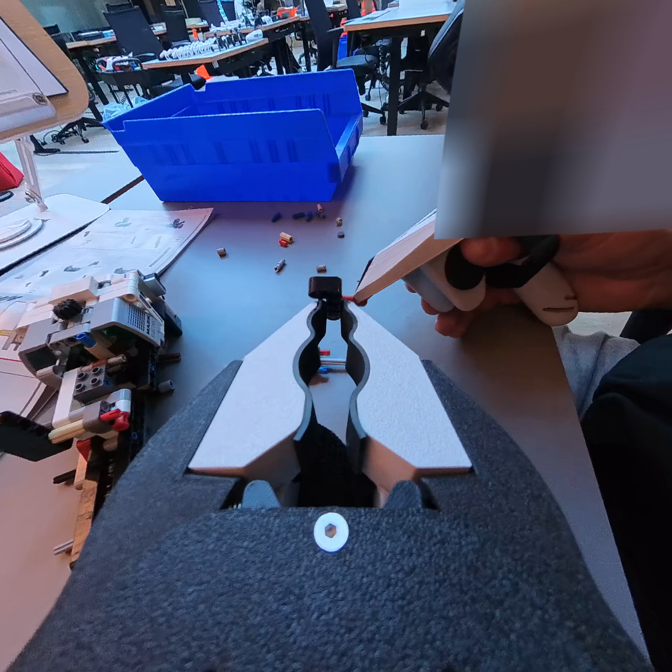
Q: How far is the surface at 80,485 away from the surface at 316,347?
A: Around 17.5 cm, point to point.
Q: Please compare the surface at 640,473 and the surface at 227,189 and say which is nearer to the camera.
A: Should be the surface at 640,473.
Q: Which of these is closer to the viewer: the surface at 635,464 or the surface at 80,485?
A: The surface at 80,485 is closer.
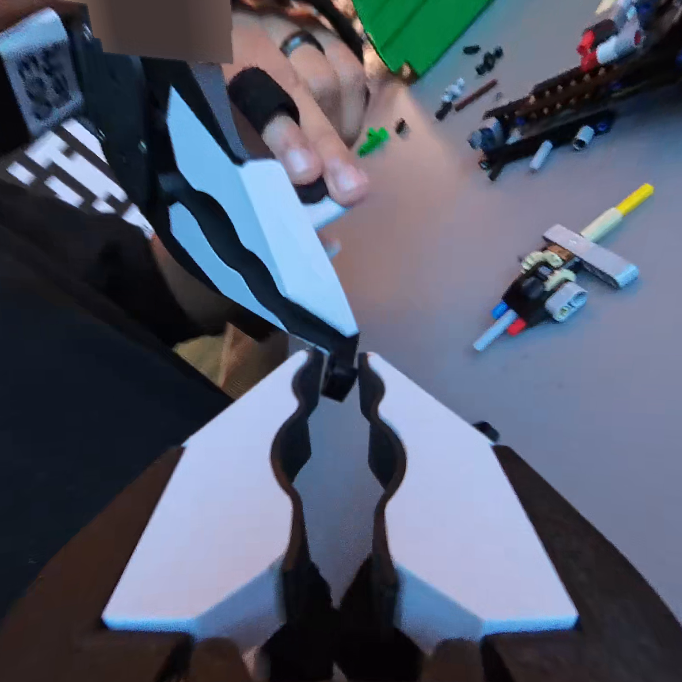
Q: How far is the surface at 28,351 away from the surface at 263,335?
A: Around 22.0 cm, point to point.
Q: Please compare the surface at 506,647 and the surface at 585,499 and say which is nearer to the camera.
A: Should be the surface at 506,647.
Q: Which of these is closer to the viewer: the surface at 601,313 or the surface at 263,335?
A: The surface at 601,313 is closer.
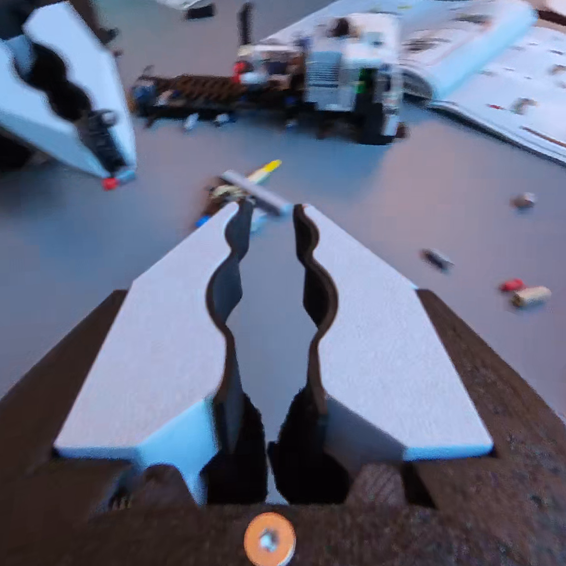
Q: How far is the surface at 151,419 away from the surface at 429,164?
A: Around 27.8 cm, point to point.
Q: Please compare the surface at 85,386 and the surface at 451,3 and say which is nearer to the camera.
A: Should be the surface at 85,386.
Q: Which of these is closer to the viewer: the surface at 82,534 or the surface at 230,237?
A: The surface at 82,534 is closer.
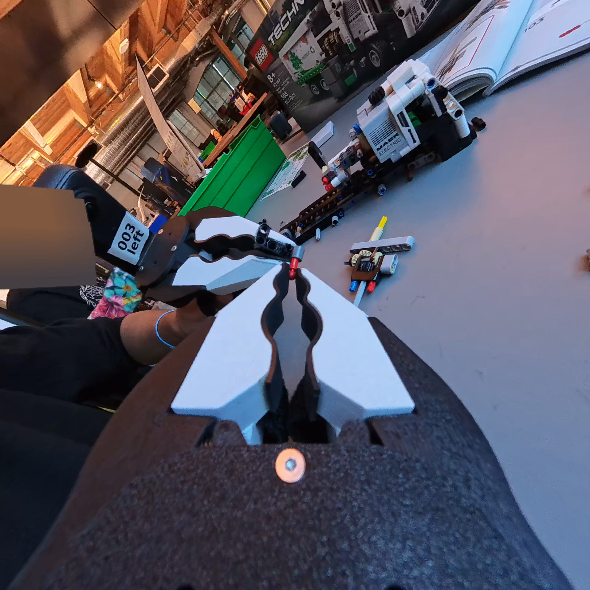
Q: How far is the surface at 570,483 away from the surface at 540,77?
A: Around 26.6 cm, point to point.
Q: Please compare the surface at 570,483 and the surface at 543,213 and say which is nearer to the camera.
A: Should be the surface at 570,483.
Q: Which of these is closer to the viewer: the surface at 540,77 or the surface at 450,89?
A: The surface at 540,77 is closer.
